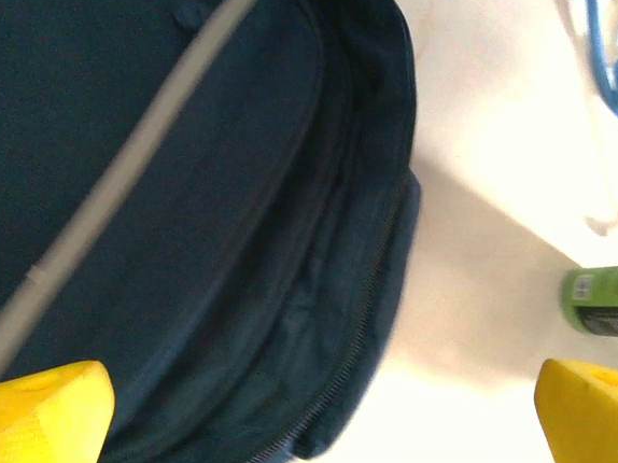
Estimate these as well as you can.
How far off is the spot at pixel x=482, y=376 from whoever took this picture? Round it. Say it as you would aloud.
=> twenty-eight centimetres
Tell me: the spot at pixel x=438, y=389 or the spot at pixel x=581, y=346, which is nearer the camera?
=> the spot at pixel x=438, y=389
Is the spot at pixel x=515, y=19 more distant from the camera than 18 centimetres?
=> yes
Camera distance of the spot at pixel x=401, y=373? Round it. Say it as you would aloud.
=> twenty-six centimetres
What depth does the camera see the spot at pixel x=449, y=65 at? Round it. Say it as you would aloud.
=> thirty-one centimetres
